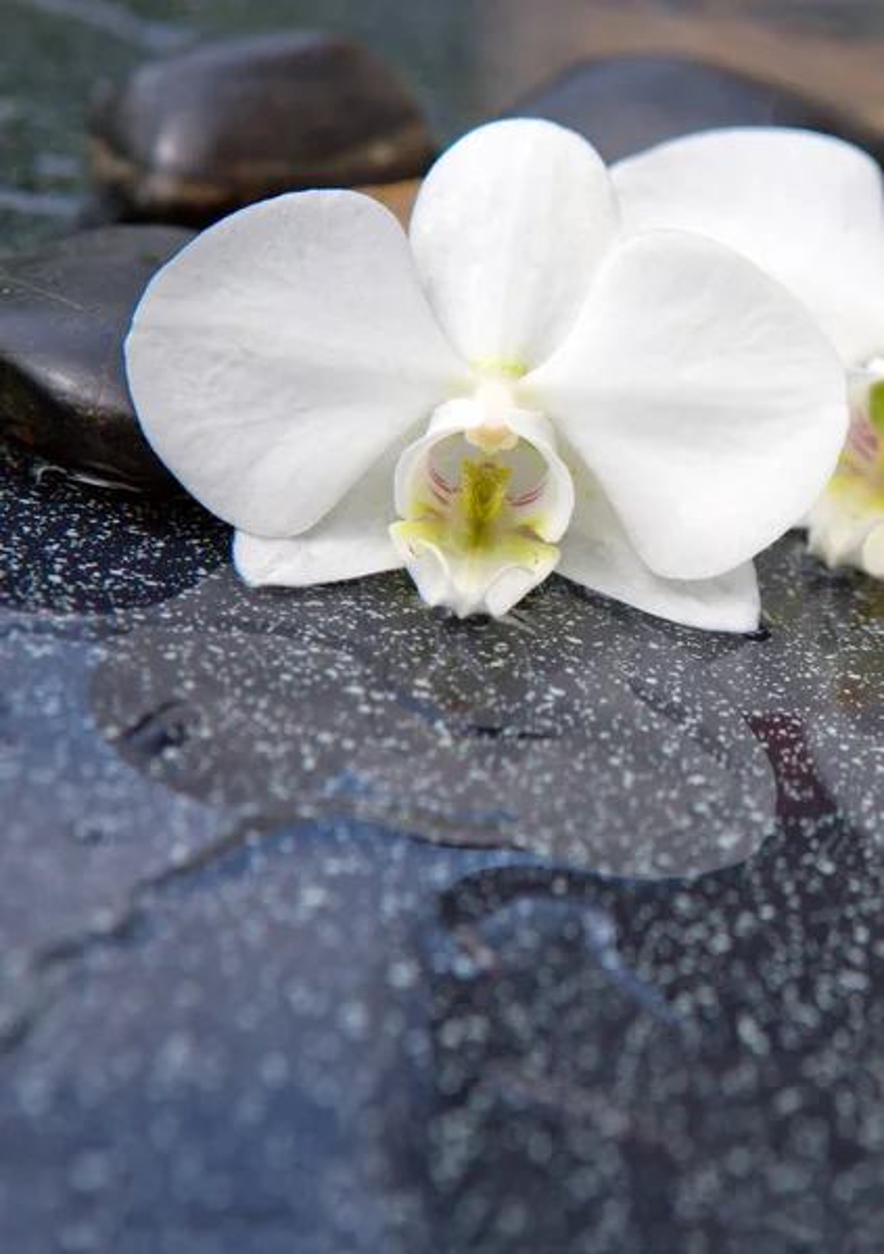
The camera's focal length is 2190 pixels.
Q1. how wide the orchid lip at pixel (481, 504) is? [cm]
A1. Close to 2.1 centimetres.

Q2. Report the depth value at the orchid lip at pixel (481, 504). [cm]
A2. Roughly 26.3 centimetres from the viewpoint.

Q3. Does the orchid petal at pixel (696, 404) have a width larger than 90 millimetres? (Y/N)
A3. N

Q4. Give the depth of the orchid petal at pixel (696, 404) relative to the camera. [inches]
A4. Looks like 10.4 inches.

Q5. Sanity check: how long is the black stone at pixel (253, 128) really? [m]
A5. Estimated 0.059 metres.

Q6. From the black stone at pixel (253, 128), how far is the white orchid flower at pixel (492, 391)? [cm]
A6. It comes to 14.5 centimetres.

